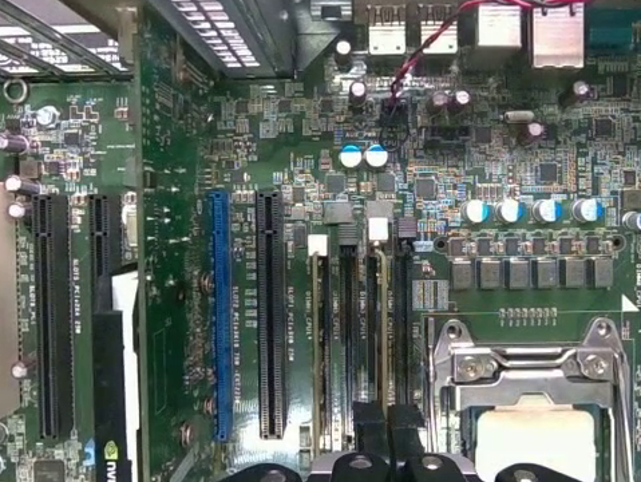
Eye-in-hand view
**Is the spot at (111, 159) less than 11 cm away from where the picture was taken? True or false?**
false

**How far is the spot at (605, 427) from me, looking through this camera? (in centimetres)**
Depth: 19.2 cm.

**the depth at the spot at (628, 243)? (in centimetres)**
19.1 cm or so.

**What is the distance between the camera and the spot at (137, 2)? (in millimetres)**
Around 127 mm.

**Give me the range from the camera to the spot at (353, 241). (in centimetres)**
It's about 17.9 cm away.

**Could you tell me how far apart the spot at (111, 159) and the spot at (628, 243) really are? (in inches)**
About 7.7 in apart.

